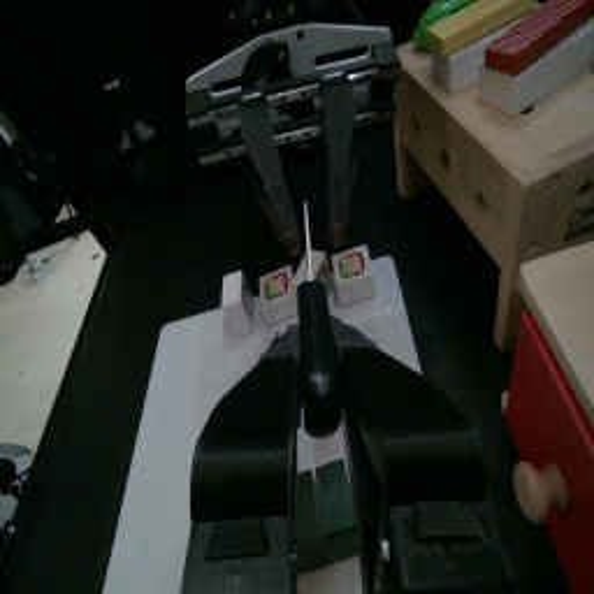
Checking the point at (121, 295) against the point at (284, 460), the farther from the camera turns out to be the point at (121, 295).
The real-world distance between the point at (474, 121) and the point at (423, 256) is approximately 12.9 cm.
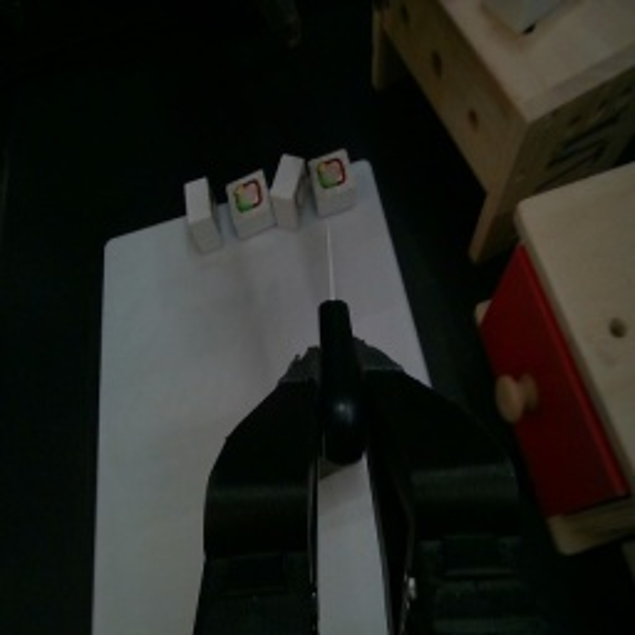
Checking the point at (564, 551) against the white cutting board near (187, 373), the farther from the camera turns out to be the white cutting board near (187, 373).
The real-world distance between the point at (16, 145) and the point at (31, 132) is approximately 1.8 cm.
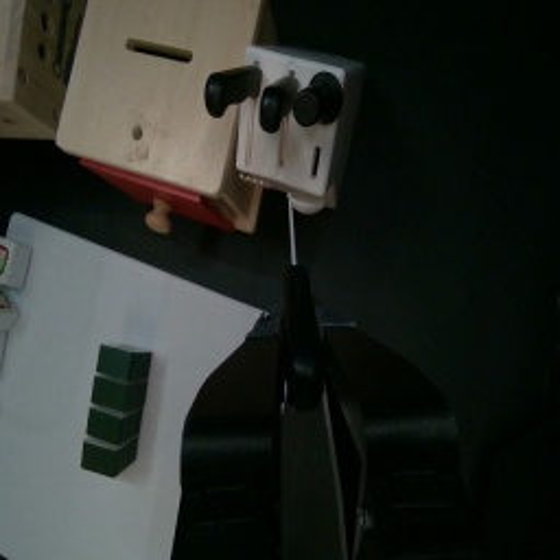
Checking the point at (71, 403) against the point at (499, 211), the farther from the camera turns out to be the point at (71, 403).
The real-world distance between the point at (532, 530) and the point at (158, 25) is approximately 42.2 cm.
